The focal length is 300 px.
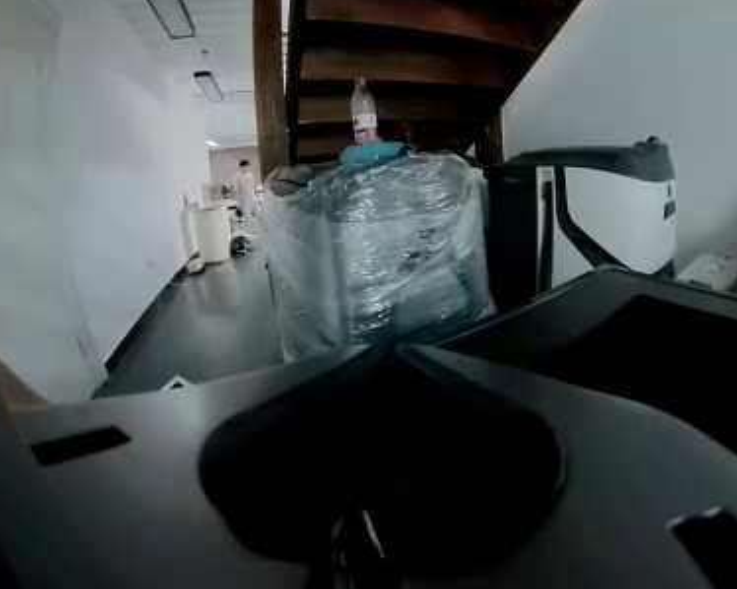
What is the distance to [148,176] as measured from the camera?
248.9cm

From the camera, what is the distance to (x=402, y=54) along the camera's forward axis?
105.1 centimetres

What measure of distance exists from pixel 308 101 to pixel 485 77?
961 millimetres

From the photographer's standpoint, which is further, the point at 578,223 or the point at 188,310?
the point at 188,310

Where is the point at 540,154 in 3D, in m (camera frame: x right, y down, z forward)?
(0.623, -0.471, 0.874)

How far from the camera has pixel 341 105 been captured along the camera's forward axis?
1.283 metres

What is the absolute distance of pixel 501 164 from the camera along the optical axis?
1.000m

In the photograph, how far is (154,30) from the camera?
1.743 m

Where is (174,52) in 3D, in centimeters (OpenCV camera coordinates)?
(-226.6, -246.2, 225.8)

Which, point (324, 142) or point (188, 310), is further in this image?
point (188, 310)

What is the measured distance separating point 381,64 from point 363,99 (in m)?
0.648

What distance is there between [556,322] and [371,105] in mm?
658

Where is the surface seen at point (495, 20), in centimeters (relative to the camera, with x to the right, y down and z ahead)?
(57.3, -119.6, 88.2)

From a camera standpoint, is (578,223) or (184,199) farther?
(184,199)

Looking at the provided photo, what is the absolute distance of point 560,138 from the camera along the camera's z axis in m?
1.182

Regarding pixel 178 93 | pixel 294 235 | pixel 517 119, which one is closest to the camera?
pixel 294 235

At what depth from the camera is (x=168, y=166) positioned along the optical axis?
3022 mm

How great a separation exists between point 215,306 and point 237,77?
10.891 feet

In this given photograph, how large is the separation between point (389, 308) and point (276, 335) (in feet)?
5.006

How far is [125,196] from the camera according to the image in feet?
6.685

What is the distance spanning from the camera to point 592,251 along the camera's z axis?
77.3 cm

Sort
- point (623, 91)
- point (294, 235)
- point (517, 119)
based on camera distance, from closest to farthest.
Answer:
point (294, 235) < point (623, 91) < point (517, 119)

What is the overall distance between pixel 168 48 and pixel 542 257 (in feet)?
12.696
